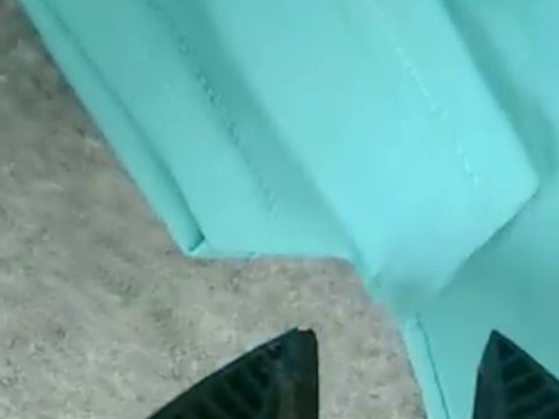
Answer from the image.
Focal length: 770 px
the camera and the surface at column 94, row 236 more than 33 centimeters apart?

nope

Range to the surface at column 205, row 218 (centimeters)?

17.5

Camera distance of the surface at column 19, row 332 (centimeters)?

20.4

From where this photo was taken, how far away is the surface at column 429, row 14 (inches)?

5.8

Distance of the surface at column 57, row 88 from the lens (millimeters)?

169

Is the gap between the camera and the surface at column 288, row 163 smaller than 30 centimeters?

yep

